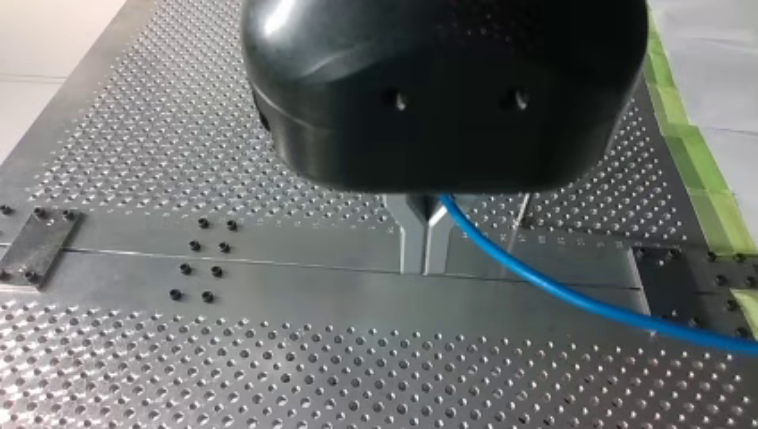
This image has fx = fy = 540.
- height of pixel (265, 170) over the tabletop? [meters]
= 0.000
